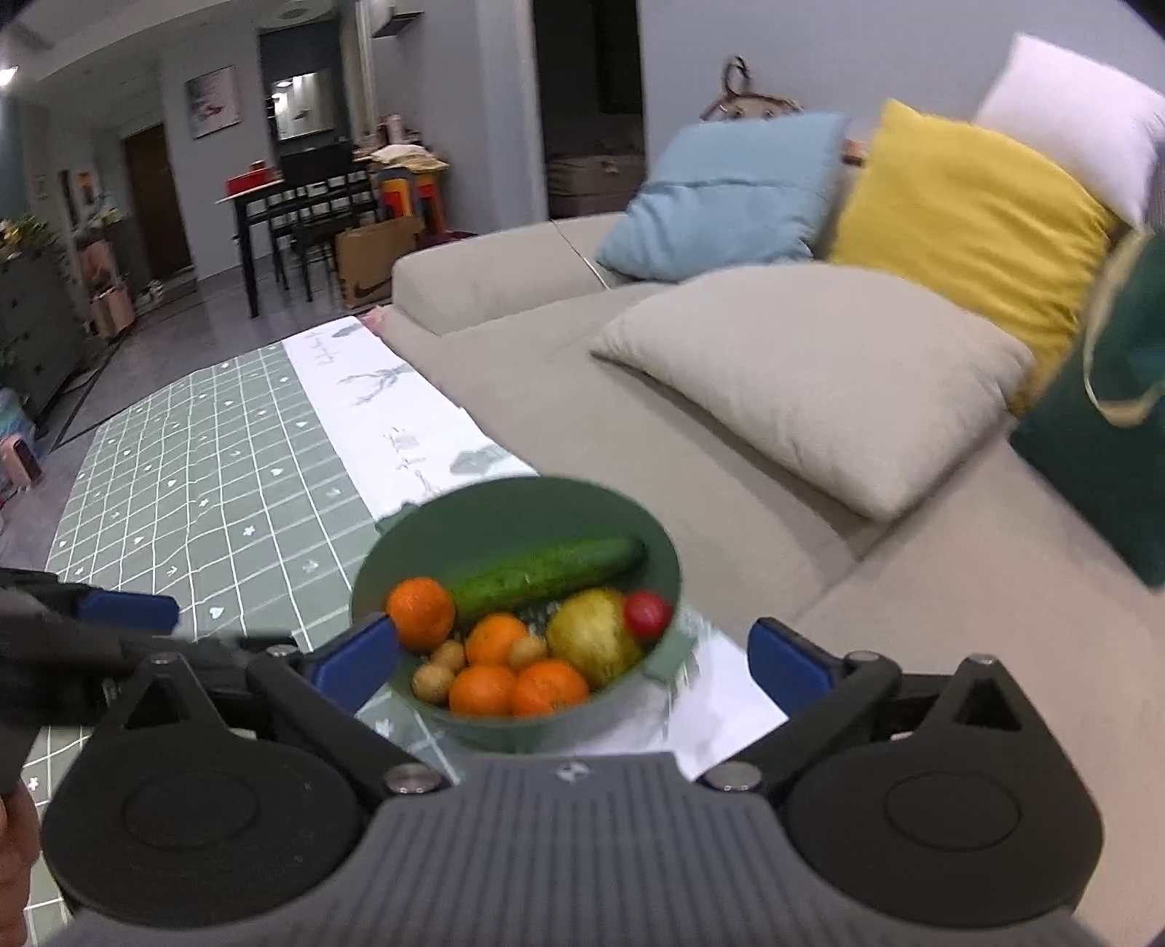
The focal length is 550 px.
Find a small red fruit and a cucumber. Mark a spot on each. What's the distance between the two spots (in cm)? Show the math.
Small red fruit: at (645, 613), depth ≈ 29.1 cm
Cucumber: at (560, 570), depth ≈ 34.5 cm
Offset across the image ≈ 5.0 cm
Depth offset = 34.5 - 29.1 = 5.4 cm
Distance = sqrt(offset across the image^2 + depth offset^2) = sqrt(5.0^2 + 5.4^2) = 7.4 cm
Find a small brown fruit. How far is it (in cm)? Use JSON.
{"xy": [435, 679], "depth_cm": 30.9}
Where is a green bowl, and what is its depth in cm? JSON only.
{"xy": [455, 537], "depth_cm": 38.3}
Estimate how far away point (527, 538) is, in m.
0.398
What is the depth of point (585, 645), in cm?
29.8
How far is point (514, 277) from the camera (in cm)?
96.7
